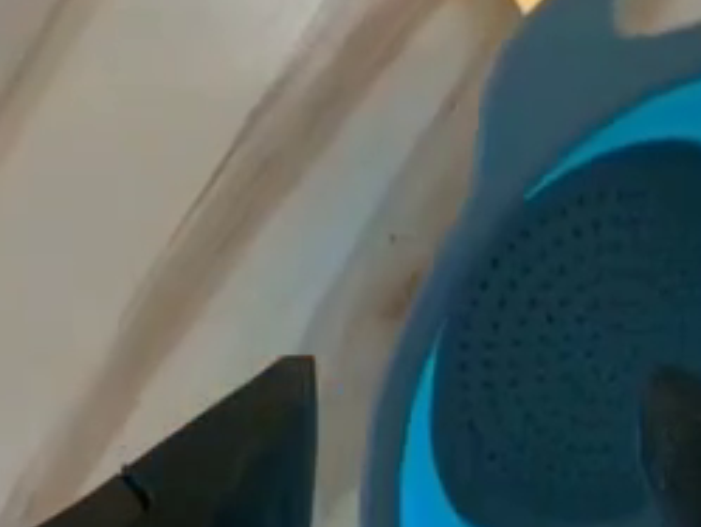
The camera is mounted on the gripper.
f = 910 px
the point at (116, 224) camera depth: 0.25 meters
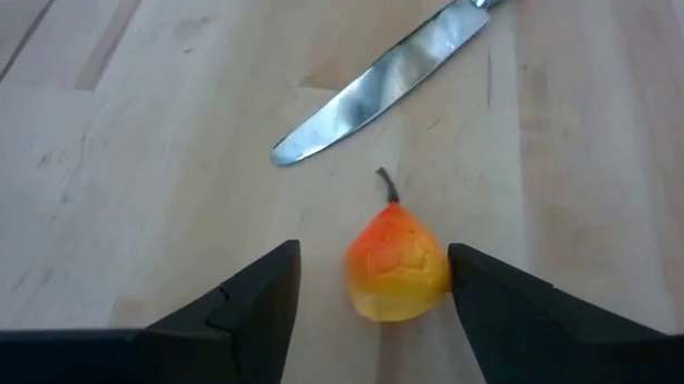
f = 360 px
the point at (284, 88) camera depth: 0.15 meters
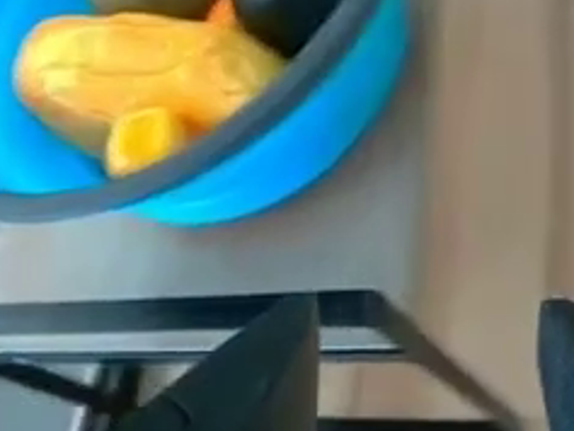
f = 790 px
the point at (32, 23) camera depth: 0.32 meters
